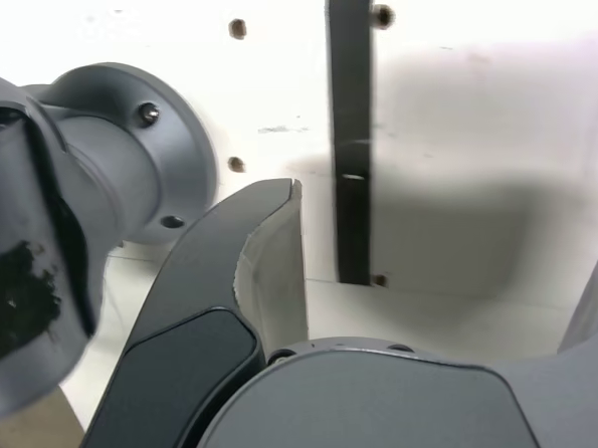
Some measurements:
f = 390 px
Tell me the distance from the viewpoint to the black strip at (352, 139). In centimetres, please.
About 19 cm.
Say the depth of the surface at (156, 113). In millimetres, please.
That's 193 mm.
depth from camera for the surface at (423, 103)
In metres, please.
It's 0.17 m away.
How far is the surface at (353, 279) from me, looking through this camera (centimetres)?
Looks like 23 cm.
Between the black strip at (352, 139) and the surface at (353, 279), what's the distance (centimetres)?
The distance is about 9 cm.
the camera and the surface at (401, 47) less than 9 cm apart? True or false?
false
